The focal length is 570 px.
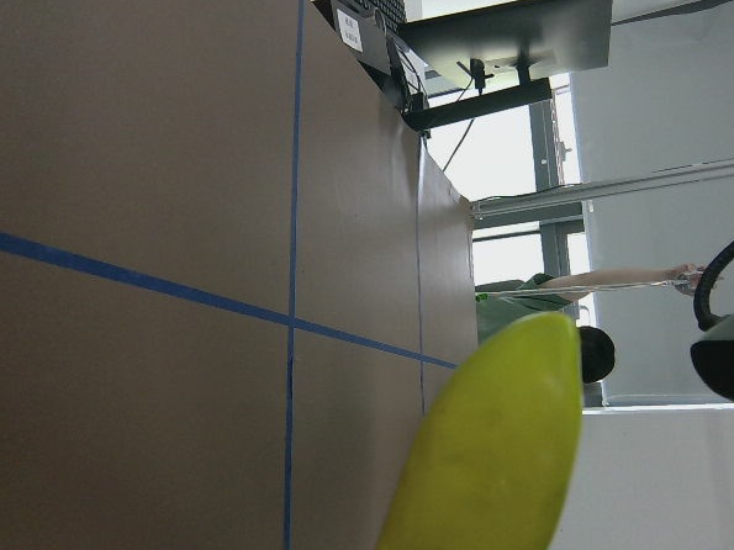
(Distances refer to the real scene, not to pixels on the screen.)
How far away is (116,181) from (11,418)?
0.165 meters

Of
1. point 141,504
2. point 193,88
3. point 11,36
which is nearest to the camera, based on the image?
point 11,36

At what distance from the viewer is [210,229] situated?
1.569 feet

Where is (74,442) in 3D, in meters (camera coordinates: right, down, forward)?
(-0.174, 0.099, 0.342)

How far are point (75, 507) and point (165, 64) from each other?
0.321 m

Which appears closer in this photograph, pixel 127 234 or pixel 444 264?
pixel 127 234

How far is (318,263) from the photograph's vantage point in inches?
25.49

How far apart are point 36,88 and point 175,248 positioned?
5.59 inches

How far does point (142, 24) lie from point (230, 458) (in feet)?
1.134

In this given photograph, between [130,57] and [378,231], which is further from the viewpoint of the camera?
[378,231]

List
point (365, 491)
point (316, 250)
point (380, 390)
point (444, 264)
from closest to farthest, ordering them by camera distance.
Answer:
point (316, 250) < point (365, 491) < point (380, 390) < point (444, 264)

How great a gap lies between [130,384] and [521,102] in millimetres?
933

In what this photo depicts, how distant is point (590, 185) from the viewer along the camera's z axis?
1.273 meters

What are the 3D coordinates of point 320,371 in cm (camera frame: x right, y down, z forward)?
(-5.1, 10.6, 62.5)

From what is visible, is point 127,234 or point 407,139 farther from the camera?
point 407,139

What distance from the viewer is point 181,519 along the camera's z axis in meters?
0.416

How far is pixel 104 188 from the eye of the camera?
382mm

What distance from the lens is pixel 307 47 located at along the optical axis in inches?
26.60

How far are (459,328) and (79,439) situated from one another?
2.944 ft

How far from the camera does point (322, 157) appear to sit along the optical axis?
681mm

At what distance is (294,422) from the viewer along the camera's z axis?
22.25 inches

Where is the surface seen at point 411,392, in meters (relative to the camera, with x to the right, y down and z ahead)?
(0.068, 0.180, 0.876)

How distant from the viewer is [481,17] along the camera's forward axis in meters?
0.876
